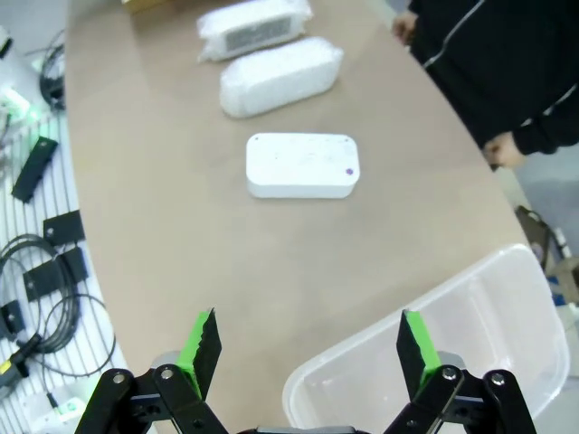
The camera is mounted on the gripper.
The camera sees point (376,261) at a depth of 40.6cm.
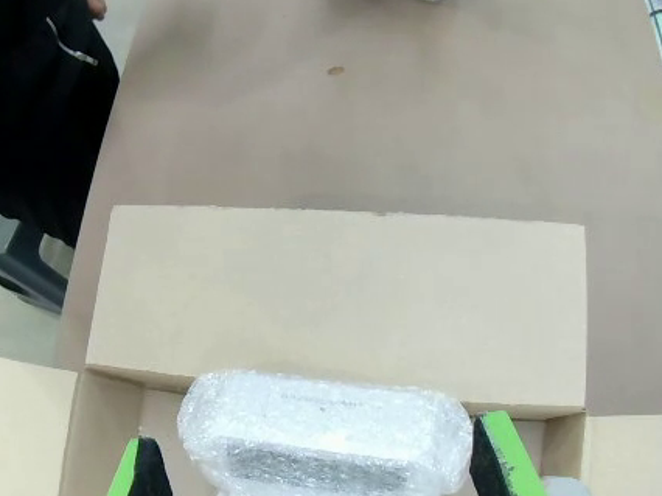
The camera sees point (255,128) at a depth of 53.8cm.
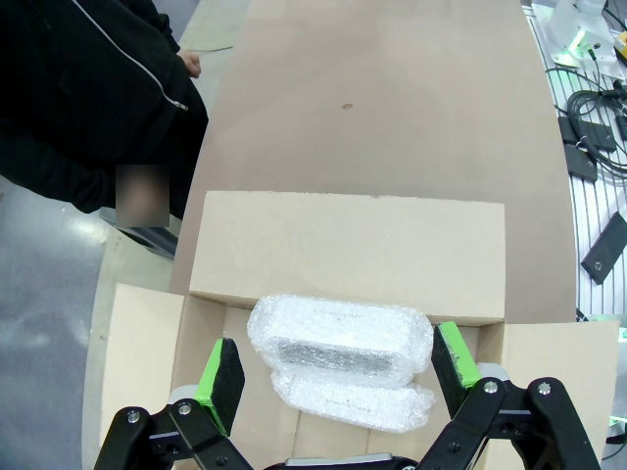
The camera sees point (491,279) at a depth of 32.4cm.
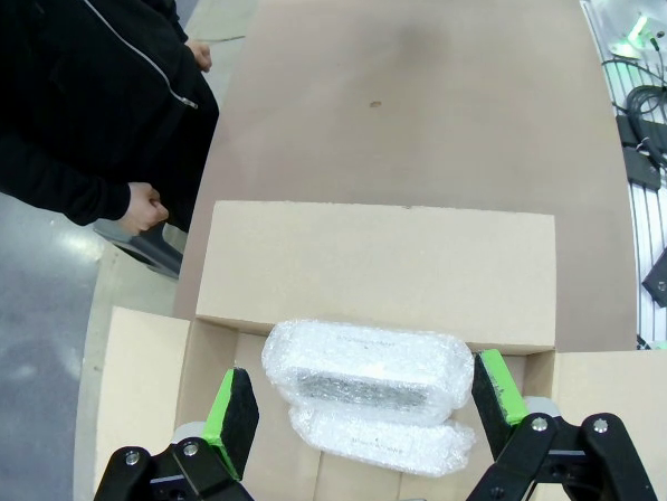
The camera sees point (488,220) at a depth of 35.0cm.
